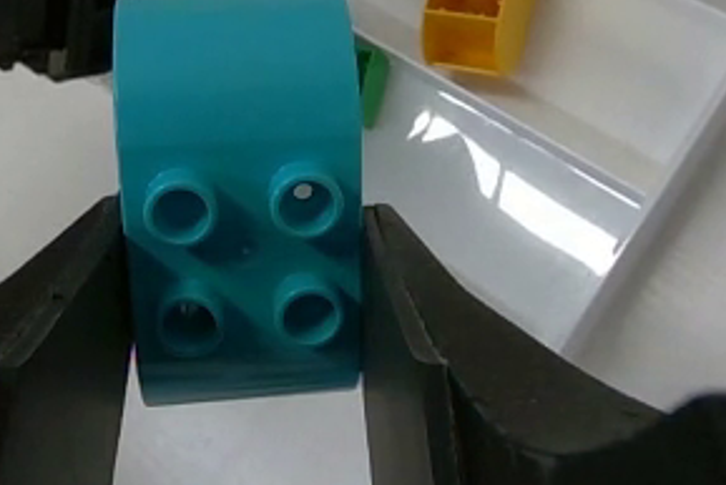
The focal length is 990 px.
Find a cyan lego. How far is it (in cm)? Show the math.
Pixel: (232, 81)
Endpoints: (122, 200), (360, 188)
Span in the image = sqrt((360 - 122)^2 + (200 - 188)^2) = 238 px
Actual span: about 3.1 cm
Depth = focal length * actual span / span in the image = 990 * 3.1 / 238 = 12.9 cm
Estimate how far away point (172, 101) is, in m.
0.128
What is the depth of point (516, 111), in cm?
40.3
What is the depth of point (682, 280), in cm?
36.3
